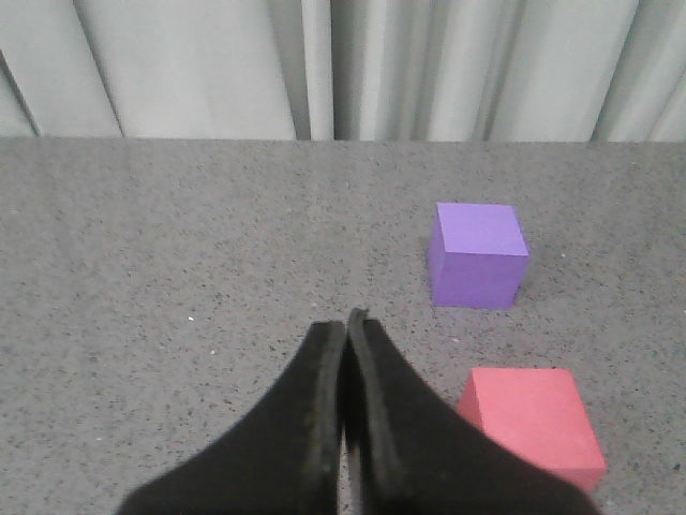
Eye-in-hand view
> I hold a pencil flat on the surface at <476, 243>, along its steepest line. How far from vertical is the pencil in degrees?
89 deg
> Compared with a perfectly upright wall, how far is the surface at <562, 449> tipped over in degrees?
89 deg
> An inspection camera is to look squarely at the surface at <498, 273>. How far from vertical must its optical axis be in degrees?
89 deg
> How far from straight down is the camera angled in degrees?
47 deg
